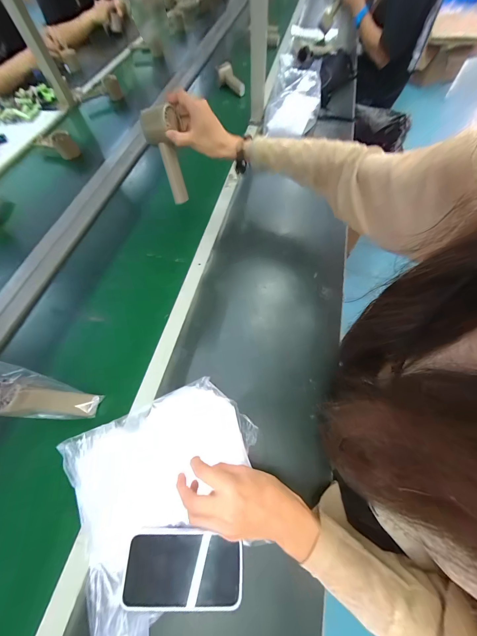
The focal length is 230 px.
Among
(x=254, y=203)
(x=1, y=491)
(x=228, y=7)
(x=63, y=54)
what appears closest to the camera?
(x=1, y=491)

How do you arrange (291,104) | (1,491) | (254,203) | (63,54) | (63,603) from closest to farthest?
1. (63,603)
2. (1,491)
3. (254,203)
4. (291,104)
5. (63,54)

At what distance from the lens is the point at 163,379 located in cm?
40.2

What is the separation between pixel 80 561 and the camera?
0.979 feet

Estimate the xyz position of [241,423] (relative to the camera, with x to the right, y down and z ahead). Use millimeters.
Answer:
(6, 170, 364)

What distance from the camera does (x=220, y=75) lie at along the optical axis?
82.9cm

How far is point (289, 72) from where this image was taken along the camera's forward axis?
774mm

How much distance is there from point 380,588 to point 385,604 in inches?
0.40

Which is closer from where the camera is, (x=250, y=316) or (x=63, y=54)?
(x=250, y=316)

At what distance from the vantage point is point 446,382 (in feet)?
0.607

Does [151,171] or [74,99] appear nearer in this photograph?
[151,171]

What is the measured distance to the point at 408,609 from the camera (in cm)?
22.2

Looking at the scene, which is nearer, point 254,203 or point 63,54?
point 254,203

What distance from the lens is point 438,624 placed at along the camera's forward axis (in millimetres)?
214

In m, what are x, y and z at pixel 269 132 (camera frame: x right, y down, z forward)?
(0.094, -0.566, 0.688)

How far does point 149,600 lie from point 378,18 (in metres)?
1.764

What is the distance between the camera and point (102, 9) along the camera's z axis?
2.714 ft

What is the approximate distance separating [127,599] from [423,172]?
2.033ft

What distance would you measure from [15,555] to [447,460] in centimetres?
57.4

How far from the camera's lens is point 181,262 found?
1.743 feet

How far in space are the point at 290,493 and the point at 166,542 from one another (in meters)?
0.181

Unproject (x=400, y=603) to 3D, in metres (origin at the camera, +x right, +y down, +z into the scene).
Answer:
(0.162, 0.285, 0.225)

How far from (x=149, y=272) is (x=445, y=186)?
1.691ft
